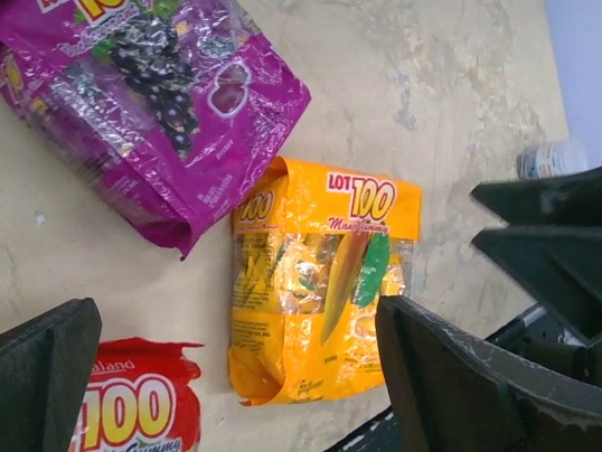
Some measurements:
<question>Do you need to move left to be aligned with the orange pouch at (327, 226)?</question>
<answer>no</answer>
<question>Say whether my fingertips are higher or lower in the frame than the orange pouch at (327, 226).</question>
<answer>lower</answer>
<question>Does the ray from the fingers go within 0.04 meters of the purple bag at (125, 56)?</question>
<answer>no</answer>
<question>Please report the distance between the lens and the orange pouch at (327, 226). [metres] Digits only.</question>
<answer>0.307</answer>
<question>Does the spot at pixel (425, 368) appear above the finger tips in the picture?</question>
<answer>no</answer>
